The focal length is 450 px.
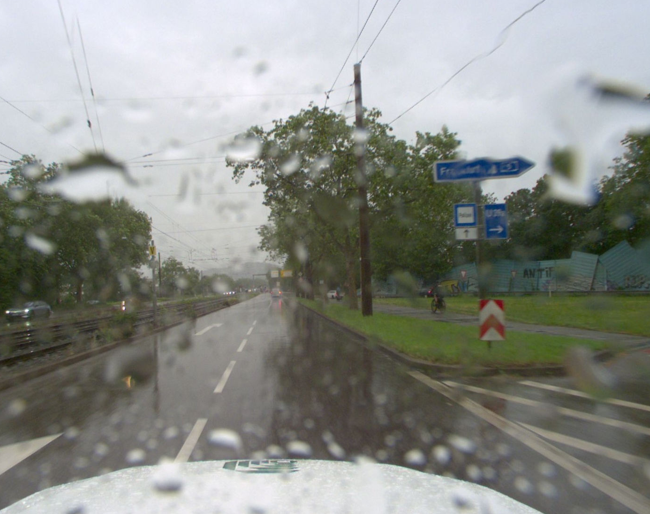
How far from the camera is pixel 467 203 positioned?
1259cm

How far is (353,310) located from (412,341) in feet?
42.3

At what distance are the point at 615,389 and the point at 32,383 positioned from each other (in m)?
9.43

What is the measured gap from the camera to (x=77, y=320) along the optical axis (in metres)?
24.4

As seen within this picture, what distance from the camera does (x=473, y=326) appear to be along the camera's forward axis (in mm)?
8249

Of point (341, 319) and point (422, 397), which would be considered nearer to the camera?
point (422, 397)

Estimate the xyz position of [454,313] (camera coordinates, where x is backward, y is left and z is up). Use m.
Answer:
(-9.13, -2.37, -1.09)

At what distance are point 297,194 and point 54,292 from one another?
38.7 metres

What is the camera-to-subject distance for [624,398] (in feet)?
21.6

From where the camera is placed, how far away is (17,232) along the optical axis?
43.1 m

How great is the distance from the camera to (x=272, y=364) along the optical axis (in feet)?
29.0

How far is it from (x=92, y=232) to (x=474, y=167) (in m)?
49.5

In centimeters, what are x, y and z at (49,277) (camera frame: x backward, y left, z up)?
(-4858, 3223, -232)

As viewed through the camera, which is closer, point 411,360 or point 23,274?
point 411,360

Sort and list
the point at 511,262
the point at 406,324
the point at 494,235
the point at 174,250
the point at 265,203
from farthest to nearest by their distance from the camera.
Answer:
1. the point at 511,262
2. the point at 265,203
3. the point at 174,250
4. the point at 406,324
5. the point at 494,235

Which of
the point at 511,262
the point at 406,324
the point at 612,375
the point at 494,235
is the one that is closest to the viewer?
the point at 612,375

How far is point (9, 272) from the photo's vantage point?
39569 millimetres

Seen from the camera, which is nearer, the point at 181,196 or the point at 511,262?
the point at 181,196

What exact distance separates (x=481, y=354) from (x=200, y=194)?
49.9 feet

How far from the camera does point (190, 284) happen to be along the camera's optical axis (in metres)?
18.4

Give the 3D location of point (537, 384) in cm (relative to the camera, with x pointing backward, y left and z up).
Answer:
(-732, -310, -192)

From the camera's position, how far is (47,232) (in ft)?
172

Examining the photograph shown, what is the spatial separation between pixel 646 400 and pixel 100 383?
7805 millimetres
